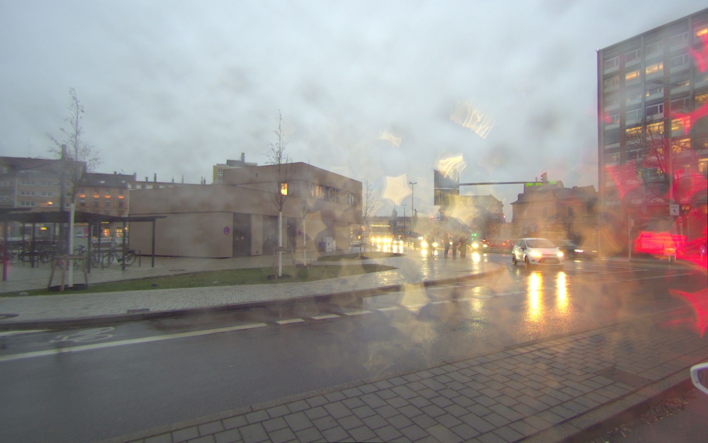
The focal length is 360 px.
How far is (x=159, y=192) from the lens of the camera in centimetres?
2522

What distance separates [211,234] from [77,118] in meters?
12.5

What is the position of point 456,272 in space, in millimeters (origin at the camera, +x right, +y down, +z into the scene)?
(3582, 1679, 13079)

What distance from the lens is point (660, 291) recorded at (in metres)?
24.1

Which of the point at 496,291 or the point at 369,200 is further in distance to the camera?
the point at 369,200

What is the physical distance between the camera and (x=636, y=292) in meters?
24.9

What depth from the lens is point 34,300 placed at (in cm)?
816

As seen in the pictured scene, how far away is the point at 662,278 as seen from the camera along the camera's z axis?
24.2m

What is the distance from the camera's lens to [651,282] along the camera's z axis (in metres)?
24.5

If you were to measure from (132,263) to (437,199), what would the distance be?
19.2 m

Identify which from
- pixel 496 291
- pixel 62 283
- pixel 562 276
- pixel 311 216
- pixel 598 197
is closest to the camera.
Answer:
pixel 496 291

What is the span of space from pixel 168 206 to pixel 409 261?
669 inches

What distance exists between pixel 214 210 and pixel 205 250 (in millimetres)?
2535

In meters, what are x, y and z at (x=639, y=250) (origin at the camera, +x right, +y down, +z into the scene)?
(19.46, 1.71, 24.93)

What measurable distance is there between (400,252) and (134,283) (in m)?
19.6

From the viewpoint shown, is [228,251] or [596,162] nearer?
[228,251]

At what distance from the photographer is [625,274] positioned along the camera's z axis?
83.1ft

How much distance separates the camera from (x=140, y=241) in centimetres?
2589

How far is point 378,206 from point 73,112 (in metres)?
18.4

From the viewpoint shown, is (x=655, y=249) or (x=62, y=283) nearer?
(x=62, y=283)

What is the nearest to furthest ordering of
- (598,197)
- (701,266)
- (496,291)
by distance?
(496,291) → (701,266) → (598,197)

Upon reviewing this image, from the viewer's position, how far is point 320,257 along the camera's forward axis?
24000 millimetres

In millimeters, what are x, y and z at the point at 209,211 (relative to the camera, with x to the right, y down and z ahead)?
(-9393, -781, 23191)
